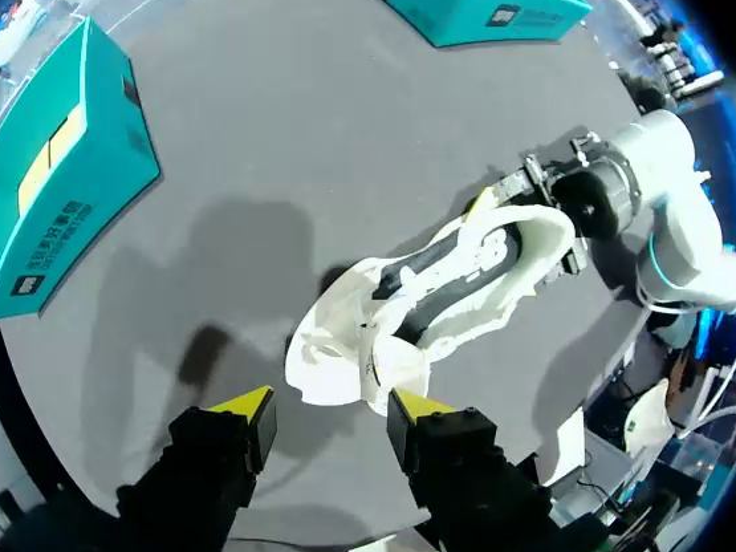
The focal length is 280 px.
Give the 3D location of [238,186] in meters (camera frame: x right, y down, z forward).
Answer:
(-0.138, -0.098, 0.270)

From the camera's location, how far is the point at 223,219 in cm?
26.9

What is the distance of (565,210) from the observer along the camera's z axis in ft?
0.759

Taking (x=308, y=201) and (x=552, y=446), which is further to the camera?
(x=552, y=446)

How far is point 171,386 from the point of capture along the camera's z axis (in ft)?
0.863

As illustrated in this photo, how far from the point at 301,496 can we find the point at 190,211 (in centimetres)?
39.2

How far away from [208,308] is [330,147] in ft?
0.721

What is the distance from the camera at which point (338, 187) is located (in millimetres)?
284

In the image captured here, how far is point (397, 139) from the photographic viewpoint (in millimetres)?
290

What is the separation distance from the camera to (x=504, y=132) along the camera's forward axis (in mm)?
308

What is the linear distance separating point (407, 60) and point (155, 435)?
61.5 centimetres

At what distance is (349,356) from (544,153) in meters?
0.375

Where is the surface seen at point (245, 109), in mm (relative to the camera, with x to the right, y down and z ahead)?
(-138, -199, 266)

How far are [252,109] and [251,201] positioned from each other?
0.117m

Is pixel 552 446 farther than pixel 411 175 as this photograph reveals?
Yes

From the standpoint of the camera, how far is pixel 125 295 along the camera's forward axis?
0.252m

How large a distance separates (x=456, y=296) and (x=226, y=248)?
24.0 cm

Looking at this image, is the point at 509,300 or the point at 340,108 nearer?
the point at 509,300

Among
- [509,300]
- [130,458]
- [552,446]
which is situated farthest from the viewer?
[552,446]

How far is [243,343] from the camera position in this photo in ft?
0.904

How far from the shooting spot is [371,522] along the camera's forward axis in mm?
302

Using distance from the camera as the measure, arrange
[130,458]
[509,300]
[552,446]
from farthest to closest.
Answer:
[552,446] > [130,458] > [509,300]

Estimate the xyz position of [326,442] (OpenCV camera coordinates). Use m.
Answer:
(-0.045, 0.198, 0.291)
